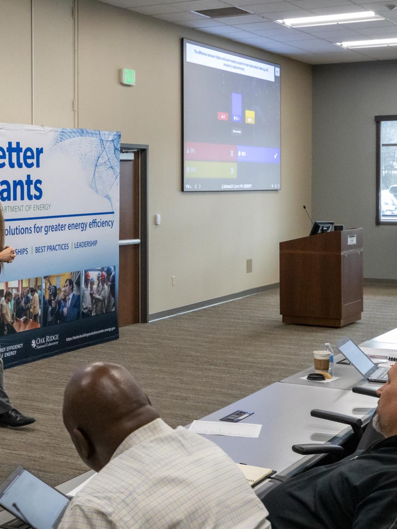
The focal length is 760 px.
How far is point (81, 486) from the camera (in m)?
2.01
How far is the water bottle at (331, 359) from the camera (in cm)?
351.4
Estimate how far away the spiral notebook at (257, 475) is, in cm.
218.9
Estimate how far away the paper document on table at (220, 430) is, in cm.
265.0
